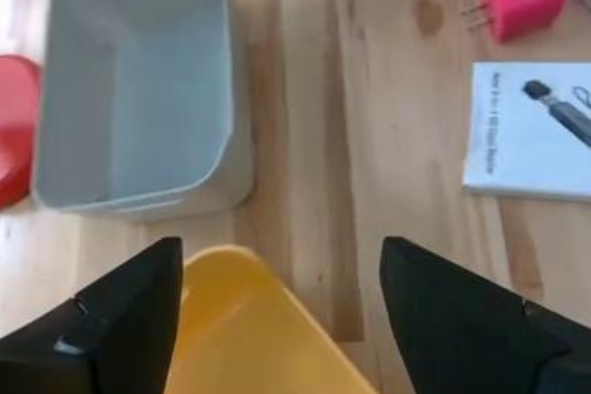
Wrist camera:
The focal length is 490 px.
The camera sees the yellow bin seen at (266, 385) at a depth of 312 mm.
